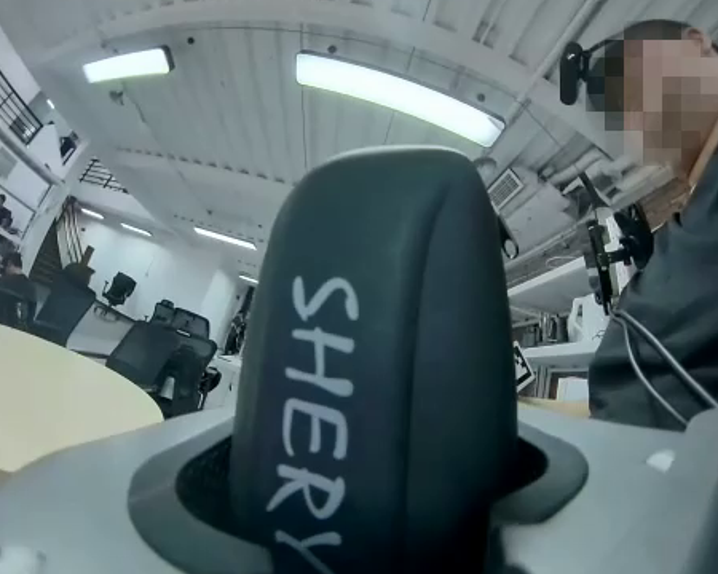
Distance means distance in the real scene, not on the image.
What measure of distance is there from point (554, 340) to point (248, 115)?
2.98 meters

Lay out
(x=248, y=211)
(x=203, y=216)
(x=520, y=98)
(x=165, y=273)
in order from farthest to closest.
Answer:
1. (x=165, y=273)
2. (x=203, y=216)
3. (x=248, y=211)
4. (x=520, y=98)

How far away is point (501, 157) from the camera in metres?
1.64

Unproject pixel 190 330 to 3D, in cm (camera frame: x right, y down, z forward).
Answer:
(-124.9, 33.0, 158.2)

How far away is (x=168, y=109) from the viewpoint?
6.047ft

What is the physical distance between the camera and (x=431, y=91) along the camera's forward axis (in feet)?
3.39

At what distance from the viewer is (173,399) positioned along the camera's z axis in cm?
147.8

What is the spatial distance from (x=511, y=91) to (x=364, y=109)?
41.70 inches

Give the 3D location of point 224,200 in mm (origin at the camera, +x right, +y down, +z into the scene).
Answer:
(-2174, -1388, 3474)

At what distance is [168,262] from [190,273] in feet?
2.29

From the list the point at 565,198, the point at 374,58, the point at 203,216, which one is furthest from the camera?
the point at 203,216

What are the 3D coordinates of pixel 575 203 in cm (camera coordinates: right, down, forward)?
(166.8, -64.4, 141.7)

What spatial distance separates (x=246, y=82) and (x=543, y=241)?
3007 millimetres

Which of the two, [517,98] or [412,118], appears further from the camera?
[412,118]

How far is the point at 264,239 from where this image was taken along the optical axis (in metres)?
4.66

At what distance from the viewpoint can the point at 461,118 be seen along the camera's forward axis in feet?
3.68

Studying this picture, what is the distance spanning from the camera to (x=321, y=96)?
61.94 inches

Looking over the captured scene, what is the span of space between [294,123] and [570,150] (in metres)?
2.31

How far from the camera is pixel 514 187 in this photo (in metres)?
1.57

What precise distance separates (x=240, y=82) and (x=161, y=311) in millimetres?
5392

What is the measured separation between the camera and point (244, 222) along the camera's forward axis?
408.7 centimetres

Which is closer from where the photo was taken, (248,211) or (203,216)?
(248,211)

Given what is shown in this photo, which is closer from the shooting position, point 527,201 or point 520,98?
point 520,98
